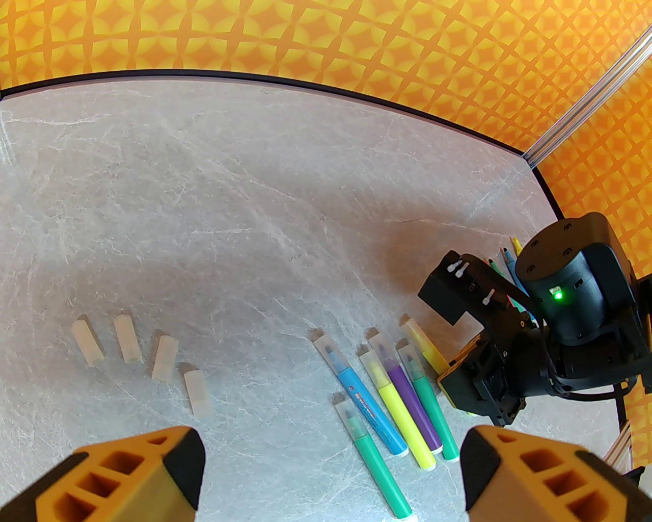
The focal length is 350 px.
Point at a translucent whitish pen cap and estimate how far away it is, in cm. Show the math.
Location: (327, 346)
Endpoints: (320, 337), (343, 370)
Span in pixels = √((343 - 320)² + (370 - 337)²) = 40 px
True span ≈ 3.6 cm
Depth = focal length · true span / span in pixels = 350 · 3.6 / 40 = 31.5 cm
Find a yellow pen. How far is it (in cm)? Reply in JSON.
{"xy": [370, 359], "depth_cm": 30.6}
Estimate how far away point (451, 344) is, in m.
0.35
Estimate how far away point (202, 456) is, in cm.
8.8
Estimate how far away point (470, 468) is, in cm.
8.1
